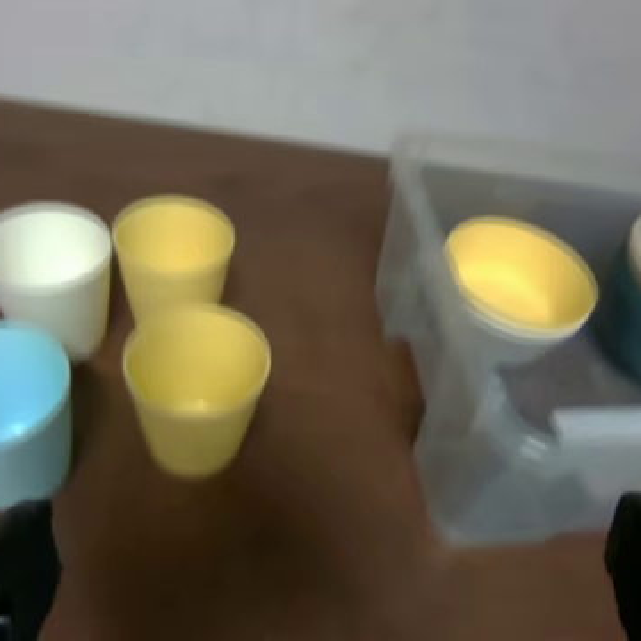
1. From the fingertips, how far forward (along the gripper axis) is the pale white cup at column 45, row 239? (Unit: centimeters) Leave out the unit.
29.1
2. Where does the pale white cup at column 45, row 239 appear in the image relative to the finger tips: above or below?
Above
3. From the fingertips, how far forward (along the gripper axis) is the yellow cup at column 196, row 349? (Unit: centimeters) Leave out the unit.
23.0
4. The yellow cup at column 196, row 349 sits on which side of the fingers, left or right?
left
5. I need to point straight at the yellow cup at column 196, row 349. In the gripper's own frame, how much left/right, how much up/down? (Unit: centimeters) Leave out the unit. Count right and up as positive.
(-7.3, -9.4)
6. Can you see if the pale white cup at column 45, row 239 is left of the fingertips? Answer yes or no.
Yes
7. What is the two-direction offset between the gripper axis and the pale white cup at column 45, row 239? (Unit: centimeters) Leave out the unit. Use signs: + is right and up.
(-18.0, -4.5)
